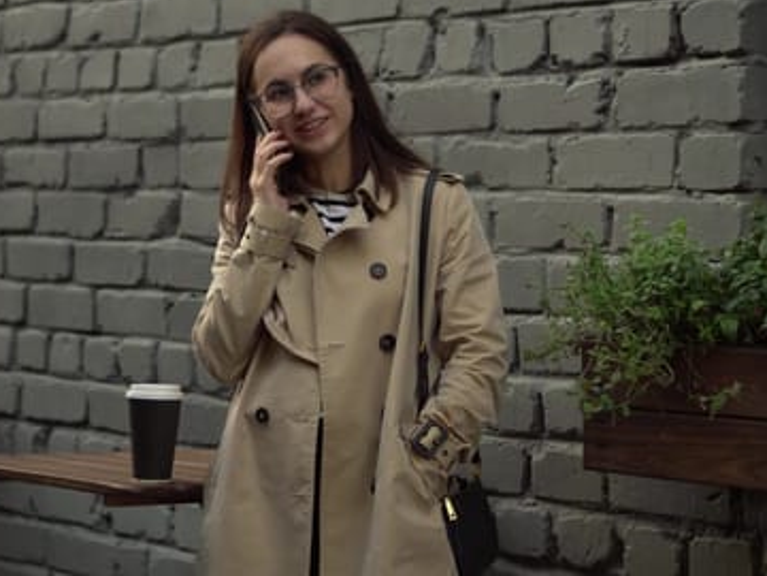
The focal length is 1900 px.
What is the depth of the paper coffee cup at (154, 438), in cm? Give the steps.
Opposite edges: (154, 383), (154, 481)
Actual span ≈ 19.9 cm
Apparent span = 481 - 383 = 98 px
Depth = focal length · actual span / apparent span = 1900 · 19.9 / 98 = 385.8 cm
